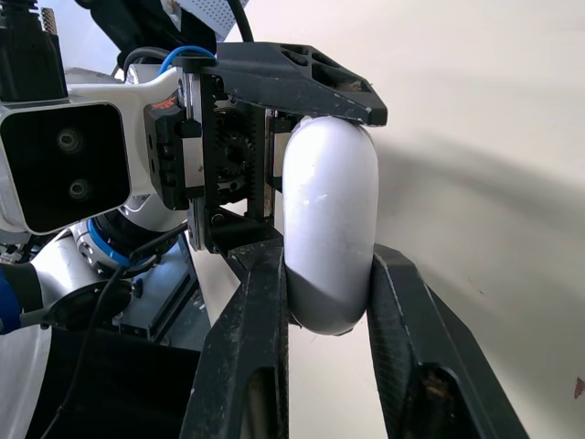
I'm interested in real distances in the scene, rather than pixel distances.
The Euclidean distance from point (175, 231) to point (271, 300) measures 231 millimetres.
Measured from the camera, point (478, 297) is 168 millimetres away.
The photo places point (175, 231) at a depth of 280 millimetres.
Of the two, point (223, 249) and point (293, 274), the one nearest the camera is point (293, 274).
